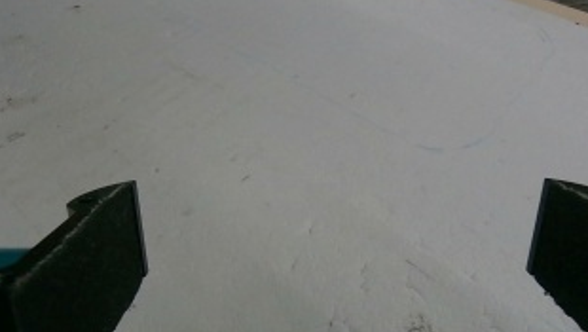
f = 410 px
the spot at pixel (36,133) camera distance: 21.7 cm
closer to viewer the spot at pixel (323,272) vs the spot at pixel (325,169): the spot at pixel (323,272)
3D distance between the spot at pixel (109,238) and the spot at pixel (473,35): 29.1 cm
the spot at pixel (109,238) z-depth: 7.8 cm
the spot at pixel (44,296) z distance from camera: 6.0 cm
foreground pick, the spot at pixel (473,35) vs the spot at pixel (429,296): the spot at pixel (429,296)
